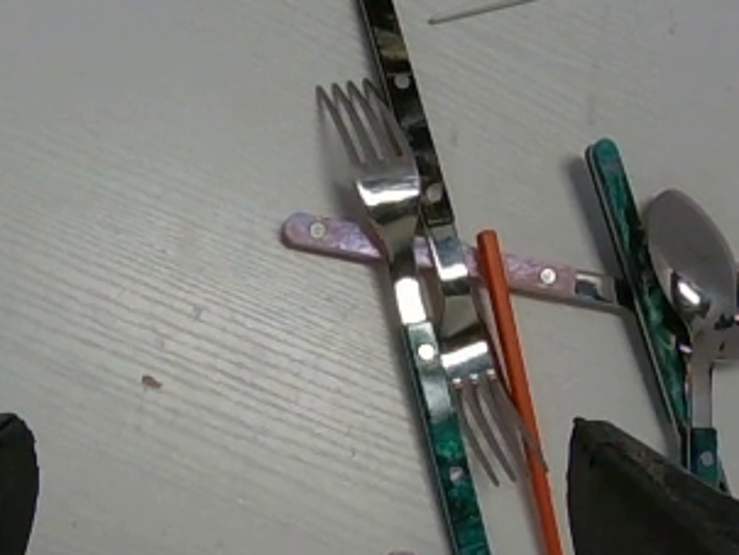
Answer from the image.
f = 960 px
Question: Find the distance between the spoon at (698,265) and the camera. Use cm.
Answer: 38.1 centimetres

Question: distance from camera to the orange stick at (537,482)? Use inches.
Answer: 14.1 inches

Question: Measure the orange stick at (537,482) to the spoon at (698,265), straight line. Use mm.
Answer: 107 millimetres

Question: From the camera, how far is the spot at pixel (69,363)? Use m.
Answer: 0.322 metres

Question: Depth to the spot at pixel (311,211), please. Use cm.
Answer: 35.8 centimetres

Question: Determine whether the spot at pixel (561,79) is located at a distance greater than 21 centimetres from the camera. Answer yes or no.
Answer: yes

